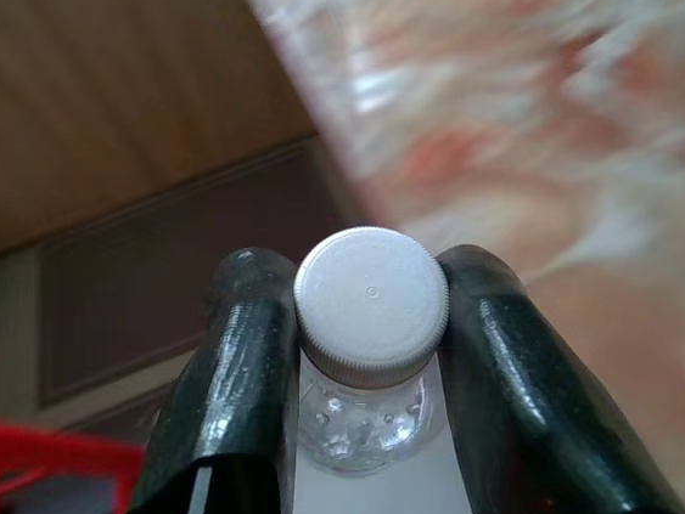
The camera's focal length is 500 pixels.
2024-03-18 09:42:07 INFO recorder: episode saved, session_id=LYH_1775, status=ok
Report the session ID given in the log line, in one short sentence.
The session ID is LYH_1775.
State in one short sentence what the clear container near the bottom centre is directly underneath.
The clear container is under a white cap.
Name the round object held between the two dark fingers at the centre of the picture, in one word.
Cap
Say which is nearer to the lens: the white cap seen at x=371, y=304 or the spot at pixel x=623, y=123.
The white cap seen at x=371, y=304.
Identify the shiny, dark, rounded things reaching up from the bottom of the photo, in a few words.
Gripper fingers
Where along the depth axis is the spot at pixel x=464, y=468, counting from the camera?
8.0 centimetres.
